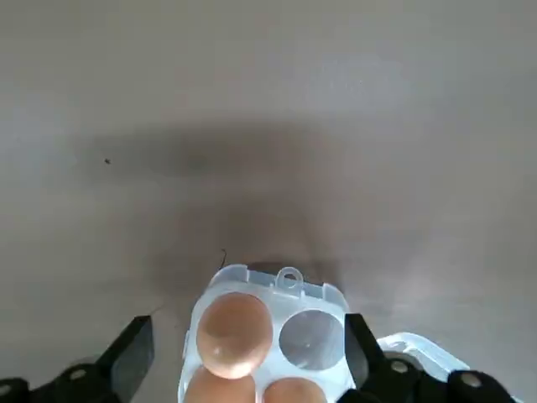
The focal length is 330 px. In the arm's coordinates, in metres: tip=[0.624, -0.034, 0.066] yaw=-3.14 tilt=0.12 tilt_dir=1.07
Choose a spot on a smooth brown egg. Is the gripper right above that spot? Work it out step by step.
Smooth brown egg: pixel (288, 389)
Going straight down, the gripper lands at: (258, 284)
Error right in the image ~ 0.018 m
Error up in the image ~ -0.065 m
Image right, in the arm's axes = (cos(yaw), sin(yaw)) = (cos(-3.14), sin(-3.14)) = (-1.000, -0.002)
Image up, in the arm's axes = (-sin(yaw), cos(yaw)) = (0.002, -1.000)
Move = error right * image right + error up * image up = 0.018 * (-1.000, -0.002) + (-0.065) * (0.002, -1.000) = (-0.018, 0.065) m
New position = tip + move = (0.624, -0.034) + (-0.018, 0.065) = (0.606, 0.031) m
Length of the move = sqrt((-0.018)**2 + 0.065**2) = 0.067 m
Lined up (within 0.02 m)? 0.067 >= 0.02, so no
